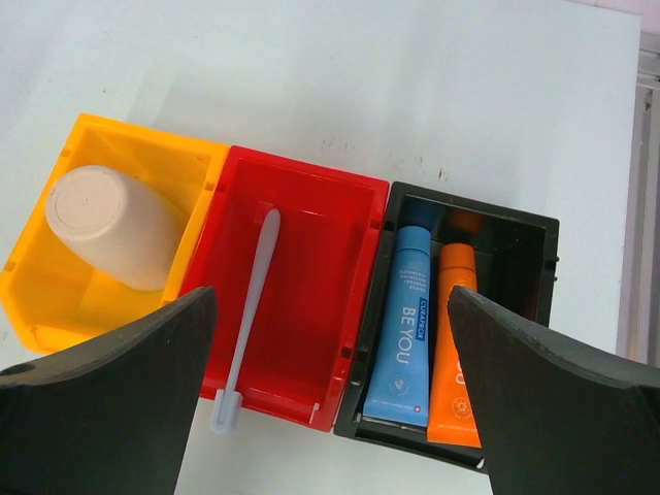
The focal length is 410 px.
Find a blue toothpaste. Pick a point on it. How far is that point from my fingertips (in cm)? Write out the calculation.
Where the fingertips would meet: at (331, 295), depth ≈ 14.9 cm
Blue toothpaste: at (397, 396), depth ≈ 27.8 cm
Forward = object depth - fingertip depth = 27.8 - 14.9 = 12.9 cm
Right of the fingertips ≈ 4.5 cm
Down from the fingertips ≈ 8.5 cm
Total distance = sqrt(forward^2 + right^2 + down^2) = sqrt(12.9^2 + 4.5^2 + 8.5^2) = 16.1 cm
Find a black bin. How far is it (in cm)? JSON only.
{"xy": [514, 242], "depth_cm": 31.1}
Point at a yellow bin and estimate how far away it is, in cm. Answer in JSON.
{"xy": [60, 303], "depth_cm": 31.6}
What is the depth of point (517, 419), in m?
0.10
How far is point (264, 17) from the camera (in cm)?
42.5
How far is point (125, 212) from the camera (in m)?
0.25
